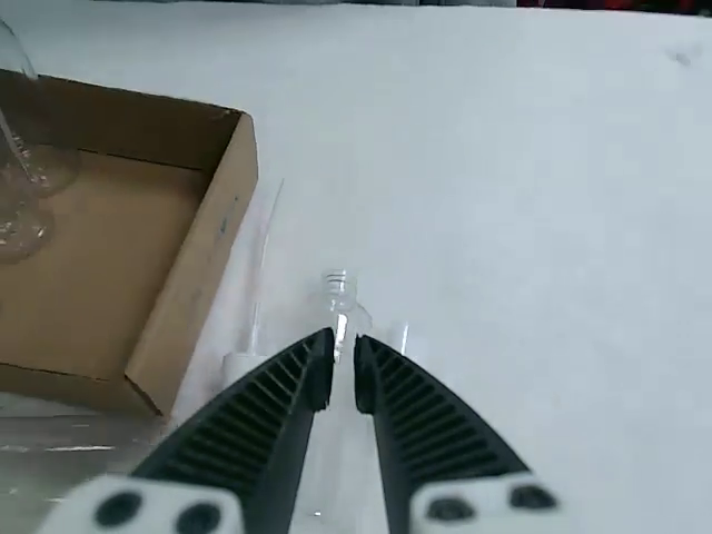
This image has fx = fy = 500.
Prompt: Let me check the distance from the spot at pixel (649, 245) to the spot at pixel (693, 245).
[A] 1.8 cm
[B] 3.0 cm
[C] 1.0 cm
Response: [B]

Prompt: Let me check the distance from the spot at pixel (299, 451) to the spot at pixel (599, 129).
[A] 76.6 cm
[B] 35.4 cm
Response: [B]

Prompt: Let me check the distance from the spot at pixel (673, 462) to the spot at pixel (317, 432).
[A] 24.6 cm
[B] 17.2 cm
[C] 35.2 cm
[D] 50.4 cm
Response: [B]

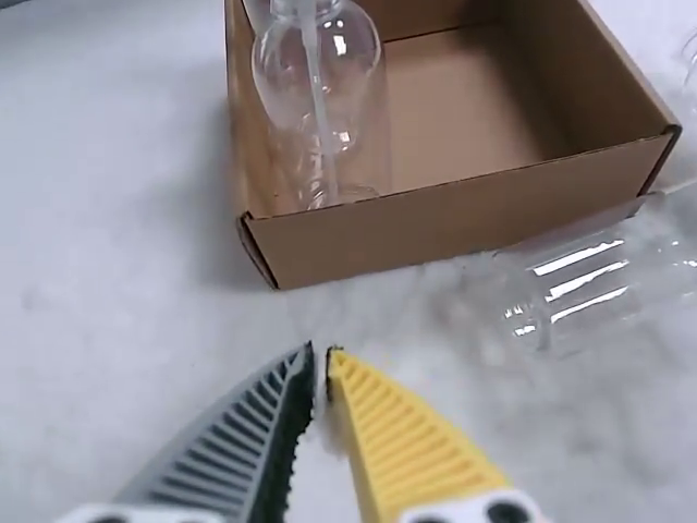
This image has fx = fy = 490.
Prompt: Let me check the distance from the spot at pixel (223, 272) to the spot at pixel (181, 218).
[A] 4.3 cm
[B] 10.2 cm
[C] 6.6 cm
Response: [A]

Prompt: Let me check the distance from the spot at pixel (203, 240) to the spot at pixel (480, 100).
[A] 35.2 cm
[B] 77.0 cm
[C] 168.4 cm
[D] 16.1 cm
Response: [D]

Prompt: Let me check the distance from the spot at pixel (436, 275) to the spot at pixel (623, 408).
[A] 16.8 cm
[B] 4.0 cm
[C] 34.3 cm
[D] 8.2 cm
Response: [D]

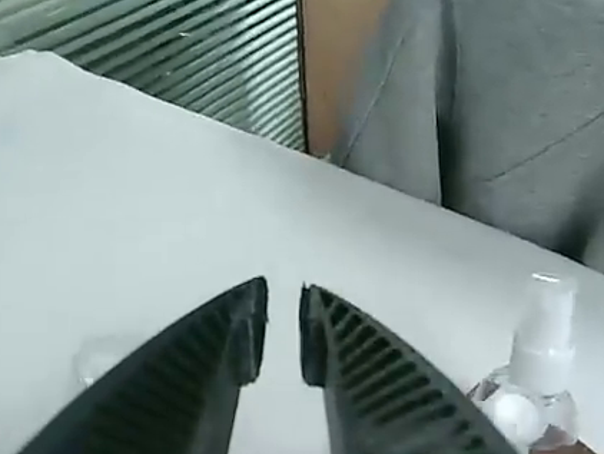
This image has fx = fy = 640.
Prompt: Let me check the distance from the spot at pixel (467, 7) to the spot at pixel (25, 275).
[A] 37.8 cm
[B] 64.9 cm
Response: [A]

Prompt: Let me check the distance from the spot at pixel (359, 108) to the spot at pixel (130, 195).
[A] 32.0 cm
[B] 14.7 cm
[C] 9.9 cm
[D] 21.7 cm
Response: [D]

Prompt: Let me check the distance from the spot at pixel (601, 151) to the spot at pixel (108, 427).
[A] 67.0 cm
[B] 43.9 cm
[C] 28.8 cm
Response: [B]

